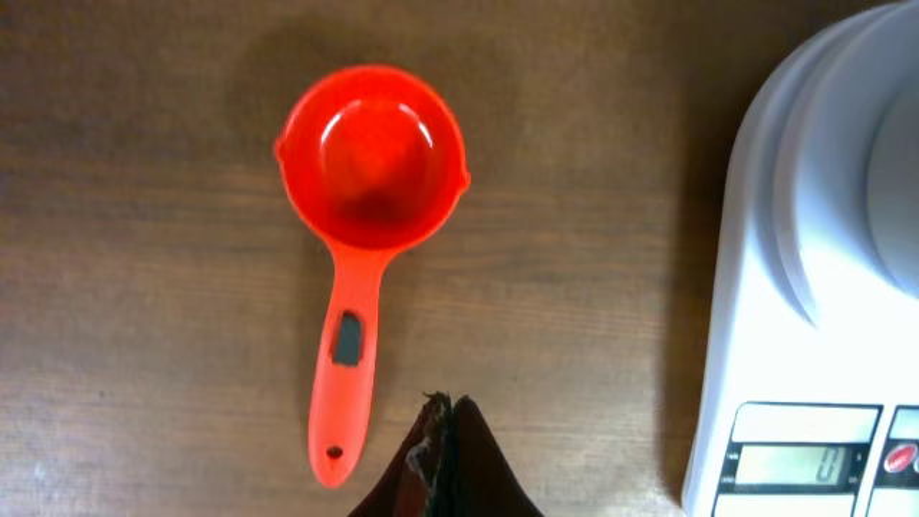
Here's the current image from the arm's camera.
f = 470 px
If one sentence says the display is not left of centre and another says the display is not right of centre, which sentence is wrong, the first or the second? the second
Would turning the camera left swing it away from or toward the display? away from
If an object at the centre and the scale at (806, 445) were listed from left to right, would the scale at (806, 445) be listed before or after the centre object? after
